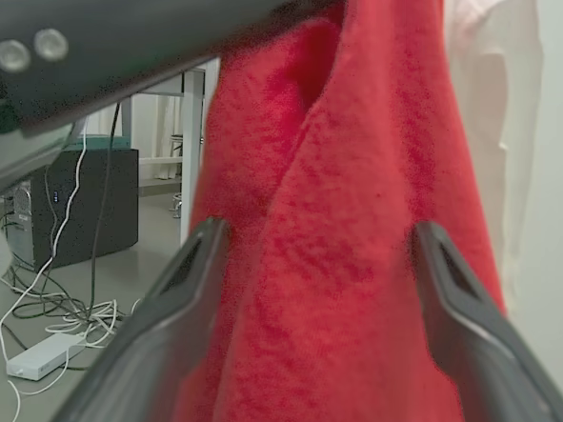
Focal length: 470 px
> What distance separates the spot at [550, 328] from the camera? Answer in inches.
Roughly 23.8 in from the viewpoint.
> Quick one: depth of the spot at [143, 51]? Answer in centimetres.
The camera is 7.7 cm from the spot at [143, 51].
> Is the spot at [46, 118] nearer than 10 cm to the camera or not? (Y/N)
Y
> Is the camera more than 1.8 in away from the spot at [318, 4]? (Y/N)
Y
